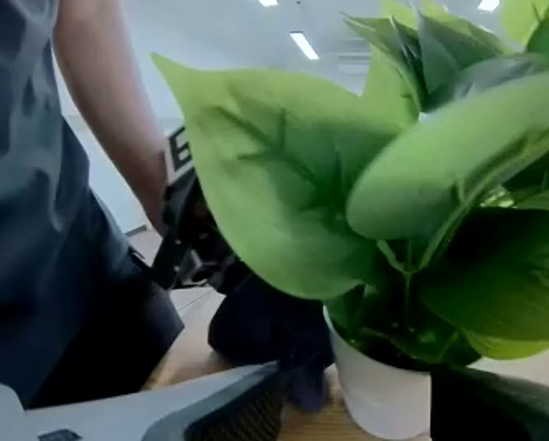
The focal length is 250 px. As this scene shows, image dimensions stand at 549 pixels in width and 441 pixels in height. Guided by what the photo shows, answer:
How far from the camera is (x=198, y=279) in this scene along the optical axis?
0.752 feet

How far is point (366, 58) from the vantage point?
4.462 m

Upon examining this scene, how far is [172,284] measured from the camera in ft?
0.698

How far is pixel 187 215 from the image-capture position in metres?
0.201

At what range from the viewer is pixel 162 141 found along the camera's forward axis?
0.827 ft
